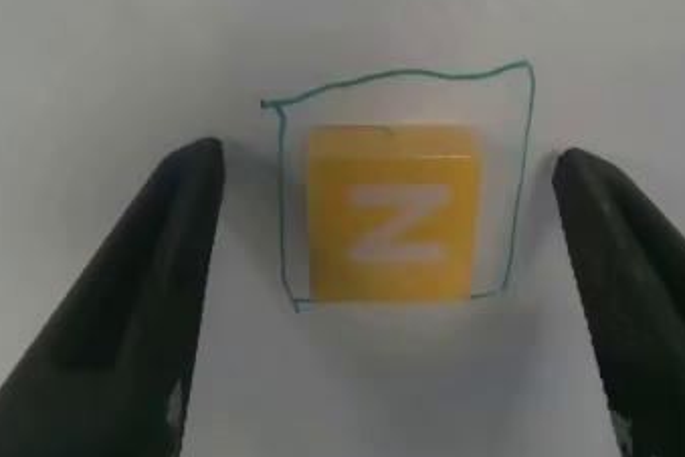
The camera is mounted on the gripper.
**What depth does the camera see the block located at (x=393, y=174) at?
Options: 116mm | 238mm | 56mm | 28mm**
116mm

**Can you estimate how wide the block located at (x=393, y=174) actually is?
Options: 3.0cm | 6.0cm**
3.0cm

